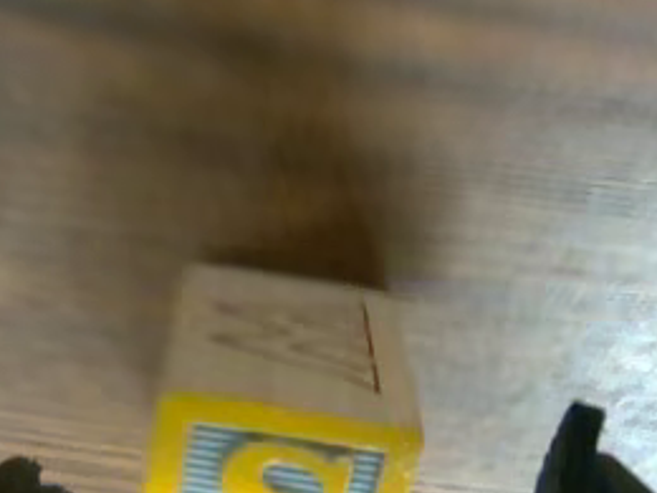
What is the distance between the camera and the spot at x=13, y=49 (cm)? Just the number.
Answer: 10.1
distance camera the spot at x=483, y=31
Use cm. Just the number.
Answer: 10.4
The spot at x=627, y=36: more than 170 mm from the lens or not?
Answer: Nope.
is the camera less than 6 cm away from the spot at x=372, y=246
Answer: Nope.
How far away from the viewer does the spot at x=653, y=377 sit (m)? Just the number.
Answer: 0.127
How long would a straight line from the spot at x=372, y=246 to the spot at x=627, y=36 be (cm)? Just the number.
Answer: 4.2
